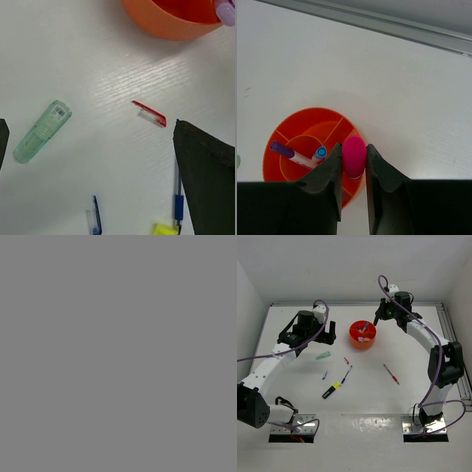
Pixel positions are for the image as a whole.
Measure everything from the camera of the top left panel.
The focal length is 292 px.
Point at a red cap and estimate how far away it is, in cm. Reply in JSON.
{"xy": [149, 114], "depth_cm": 36.5}
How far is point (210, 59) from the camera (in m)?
0.38
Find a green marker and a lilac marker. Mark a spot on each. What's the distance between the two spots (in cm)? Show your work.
Green marker: pixel (41, 131), depth ≈ 34.0 cm
Lilac marker: pixel (227, 8), depth ≈ 25.1 cm
Offset in the image plane ≈ 21.4 cm
Depth offset = 34.0 − 25.1 = 8.9 cm
Straight-line distance = √(offset in the image plane² + depth offset²) = √(21.4² + 8.9²) = 23.2 cm
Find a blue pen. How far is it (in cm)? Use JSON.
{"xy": [178, 202], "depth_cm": 35.5}
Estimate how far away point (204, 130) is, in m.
0.37
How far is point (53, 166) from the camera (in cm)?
35.0
